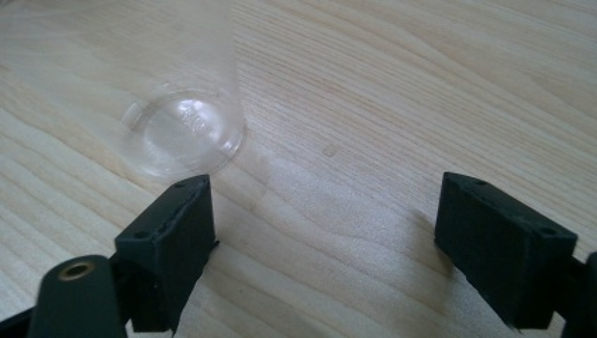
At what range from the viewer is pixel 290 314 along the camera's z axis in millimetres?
91

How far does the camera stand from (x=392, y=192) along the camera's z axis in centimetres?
11.1

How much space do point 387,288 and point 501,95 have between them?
0.330 ft

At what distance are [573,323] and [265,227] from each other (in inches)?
3.09

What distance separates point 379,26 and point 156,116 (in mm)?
117

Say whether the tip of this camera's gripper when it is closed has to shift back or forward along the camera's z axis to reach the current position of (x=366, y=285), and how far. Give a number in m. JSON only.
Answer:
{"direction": "back", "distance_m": 0.017}

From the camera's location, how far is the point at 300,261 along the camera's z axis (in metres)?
0.10

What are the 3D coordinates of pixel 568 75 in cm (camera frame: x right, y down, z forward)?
(12.3, -4.3, 13.9)

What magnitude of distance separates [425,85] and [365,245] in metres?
0.08

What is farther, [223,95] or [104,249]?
[223,95]

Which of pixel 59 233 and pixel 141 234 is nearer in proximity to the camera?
pixel 141 234

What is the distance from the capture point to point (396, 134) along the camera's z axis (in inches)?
4.85

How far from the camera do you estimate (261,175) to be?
0.375 ft

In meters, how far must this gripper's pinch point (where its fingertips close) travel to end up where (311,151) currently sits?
0.01

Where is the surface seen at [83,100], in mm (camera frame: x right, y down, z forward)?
(-94, -30, 134)

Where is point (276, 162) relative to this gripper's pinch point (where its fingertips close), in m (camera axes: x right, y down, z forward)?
(-0.017, -0.009, 0.005)

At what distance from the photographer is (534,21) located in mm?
159

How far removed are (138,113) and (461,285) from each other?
0.14 meters

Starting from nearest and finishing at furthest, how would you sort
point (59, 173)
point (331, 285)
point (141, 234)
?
point (141, 234)
point (331, 285)
point (59, 173)

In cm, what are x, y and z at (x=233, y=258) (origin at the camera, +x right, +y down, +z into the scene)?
(-2.1, 2.9, 9.9)

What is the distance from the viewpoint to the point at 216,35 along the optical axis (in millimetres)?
154

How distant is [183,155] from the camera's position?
0.12 metres

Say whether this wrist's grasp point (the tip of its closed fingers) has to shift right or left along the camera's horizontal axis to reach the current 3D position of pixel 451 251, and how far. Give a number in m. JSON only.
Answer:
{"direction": "right", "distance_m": 0.035}

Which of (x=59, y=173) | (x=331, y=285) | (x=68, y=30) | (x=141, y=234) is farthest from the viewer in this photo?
(x=68, y=30)

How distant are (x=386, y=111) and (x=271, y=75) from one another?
5.4 cm

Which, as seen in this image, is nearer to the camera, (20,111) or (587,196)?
(587,196)

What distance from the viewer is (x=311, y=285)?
0.10 meters
